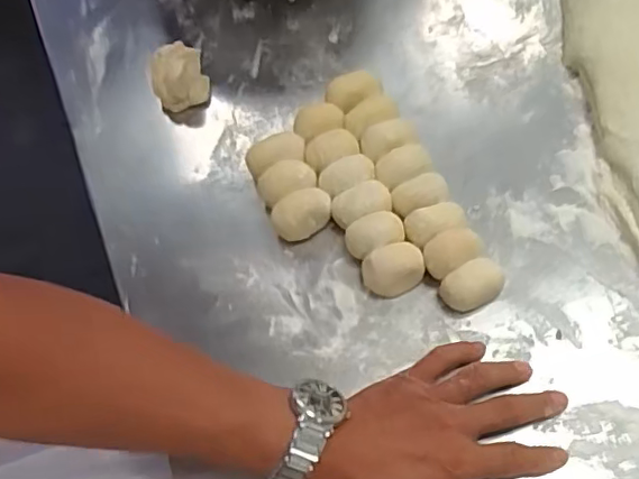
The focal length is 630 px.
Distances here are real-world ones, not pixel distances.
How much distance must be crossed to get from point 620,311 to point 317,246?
0.25m

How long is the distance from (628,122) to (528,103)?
0.316ft

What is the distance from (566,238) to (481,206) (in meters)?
0.08

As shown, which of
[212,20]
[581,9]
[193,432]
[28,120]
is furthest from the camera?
[28,120]

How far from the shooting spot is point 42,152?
1.82m

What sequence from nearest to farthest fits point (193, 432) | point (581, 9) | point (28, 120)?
point (193, 432)
point (581, 9)
point (28, 120)

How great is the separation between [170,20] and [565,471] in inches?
21.75

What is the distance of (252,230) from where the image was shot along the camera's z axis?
1.805 feet

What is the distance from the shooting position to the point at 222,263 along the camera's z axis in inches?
20.98

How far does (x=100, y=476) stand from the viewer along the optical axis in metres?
0.52

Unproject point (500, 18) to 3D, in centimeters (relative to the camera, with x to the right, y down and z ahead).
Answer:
(17.9, -21.1, 62.2)

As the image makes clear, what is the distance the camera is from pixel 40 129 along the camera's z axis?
187.0 cm

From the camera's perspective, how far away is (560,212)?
51.9 centimetres

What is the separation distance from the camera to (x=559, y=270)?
0.50 metres

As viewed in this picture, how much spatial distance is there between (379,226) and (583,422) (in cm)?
21.7

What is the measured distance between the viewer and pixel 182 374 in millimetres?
374

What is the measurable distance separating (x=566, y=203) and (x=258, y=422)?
0.32 m

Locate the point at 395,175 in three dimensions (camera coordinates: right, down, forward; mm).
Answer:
(66, -50, 527)

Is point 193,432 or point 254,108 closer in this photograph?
point 193,432

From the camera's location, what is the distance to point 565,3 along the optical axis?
2.005 ft

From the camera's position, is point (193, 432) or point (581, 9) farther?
point (581, 9)

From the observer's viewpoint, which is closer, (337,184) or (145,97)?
(337,184)

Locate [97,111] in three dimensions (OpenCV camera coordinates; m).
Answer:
(-0.196, -0.111, 0.622)
